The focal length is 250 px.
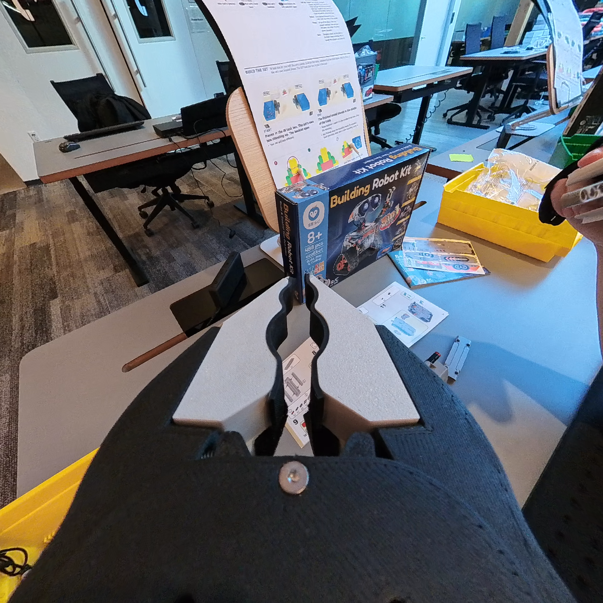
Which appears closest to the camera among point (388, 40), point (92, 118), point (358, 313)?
point (358, 313)

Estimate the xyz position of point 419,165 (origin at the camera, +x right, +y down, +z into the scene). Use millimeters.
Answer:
(227, -262, 487)

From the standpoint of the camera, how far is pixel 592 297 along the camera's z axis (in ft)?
1.625

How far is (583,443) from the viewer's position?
1.035ft

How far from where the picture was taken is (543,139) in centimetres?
106.3

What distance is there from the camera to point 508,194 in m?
0.630

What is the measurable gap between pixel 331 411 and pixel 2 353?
2.151 meters

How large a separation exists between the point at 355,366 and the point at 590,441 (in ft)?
1.455

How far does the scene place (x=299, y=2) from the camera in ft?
1.429

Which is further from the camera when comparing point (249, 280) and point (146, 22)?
point (146, 22)

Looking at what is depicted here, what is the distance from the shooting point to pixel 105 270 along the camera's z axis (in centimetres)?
186.6

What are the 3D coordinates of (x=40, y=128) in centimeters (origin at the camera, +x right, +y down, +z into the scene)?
(-306.9, -202.8, 297.3)

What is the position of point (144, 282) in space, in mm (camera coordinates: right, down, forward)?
(-1062, -131, 1712)

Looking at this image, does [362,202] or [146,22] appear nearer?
[362,202]

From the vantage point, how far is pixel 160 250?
78.56 inches

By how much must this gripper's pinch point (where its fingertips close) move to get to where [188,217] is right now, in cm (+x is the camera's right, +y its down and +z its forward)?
(-98.0, -71.2, 204.4)

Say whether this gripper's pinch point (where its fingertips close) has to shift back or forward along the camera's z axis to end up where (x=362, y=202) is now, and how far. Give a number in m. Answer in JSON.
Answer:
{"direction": "forward", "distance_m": 0.298}

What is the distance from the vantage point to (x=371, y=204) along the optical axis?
468 millimetres

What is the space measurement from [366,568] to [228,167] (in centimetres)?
373.2

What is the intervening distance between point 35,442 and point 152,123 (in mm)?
1961

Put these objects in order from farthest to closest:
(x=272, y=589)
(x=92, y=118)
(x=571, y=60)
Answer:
(x=92, y=118) → (x=571, y=60) → (x=272, y=589)

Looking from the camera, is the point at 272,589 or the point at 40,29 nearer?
the point at 272,589

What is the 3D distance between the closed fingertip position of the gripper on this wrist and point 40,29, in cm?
460.2

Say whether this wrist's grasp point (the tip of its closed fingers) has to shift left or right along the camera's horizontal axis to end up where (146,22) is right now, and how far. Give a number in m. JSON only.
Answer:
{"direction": "left", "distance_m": 1.837}

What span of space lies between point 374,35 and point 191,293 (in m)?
6.093

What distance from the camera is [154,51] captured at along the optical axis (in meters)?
3.167

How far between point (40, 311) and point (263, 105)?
205.0cm
